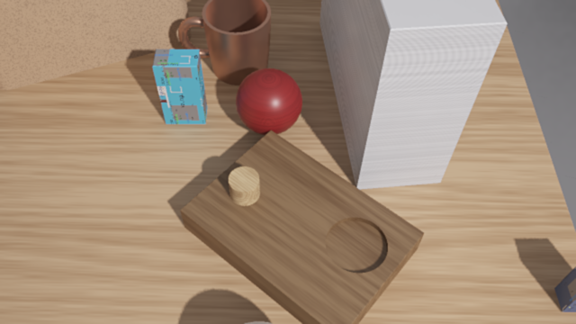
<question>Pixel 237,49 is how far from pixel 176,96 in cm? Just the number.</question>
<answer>8</answer>
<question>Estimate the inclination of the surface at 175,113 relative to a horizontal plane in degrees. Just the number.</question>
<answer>90</answer>
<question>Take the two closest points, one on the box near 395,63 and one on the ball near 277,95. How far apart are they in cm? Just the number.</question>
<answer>4</answer>
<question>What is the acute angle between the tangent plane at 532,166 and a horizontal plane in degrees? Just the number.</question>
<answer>0</answer>
